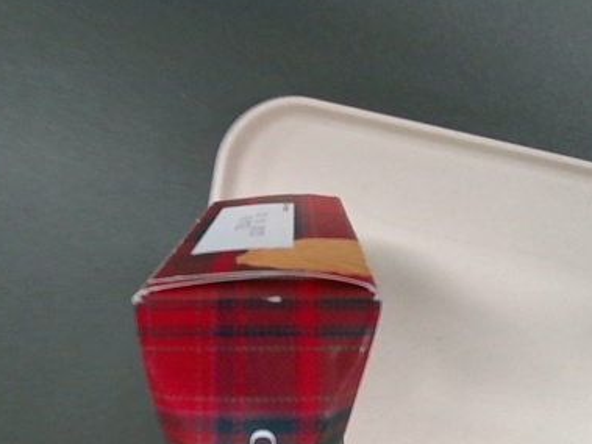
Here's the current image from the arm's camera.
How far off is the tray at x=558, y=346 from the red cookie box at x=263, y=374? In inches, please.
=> The red cookie box at x=263, y=374 and the tray at x=558, y=346 sit about 9.8 in from each other.
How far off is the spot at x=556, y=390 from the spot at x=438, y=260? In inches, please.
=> The spot at x=438, y=260 and the spot at x=556, y=390 sit about 3.7 in from each other.
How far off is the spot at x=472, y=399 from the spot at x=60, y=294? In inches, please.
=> The spot at x=60, y=294 and the spot at x=472, y=399 sit about 8.1 in from each other.
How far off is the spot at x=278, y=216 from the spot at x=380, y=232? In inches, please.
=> The spot at x=380, y=232 and the spot at x=278, y=216 sit about 5.9 in from each other.
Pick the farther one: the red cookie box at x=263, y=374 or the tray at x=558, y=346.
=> Of the red cookie box at x=263, y=374 and the tray at x=558, y=346, the camera is farther from the tray.
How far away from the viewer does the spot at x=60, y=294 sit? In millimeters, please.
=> The spot at x=60, y=294 lies at roughly 275 mm from the camera.
